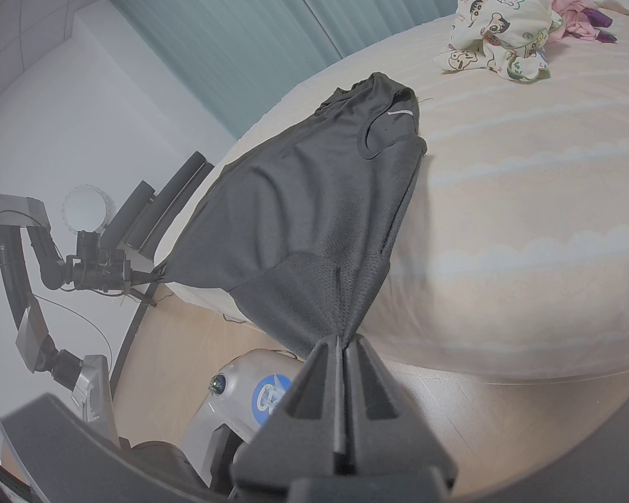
Q: What is the depth value of the point at [449, 148], in cm?
A: 16.1 cm.
Q: I'd like the distance from the camera to the point at [209, 49]. Answer in cm.
A: 137.5 cm.
Q: How far from the point at [156, 307] is the point at [509, 106], in cm?
A: 245.1 cm.
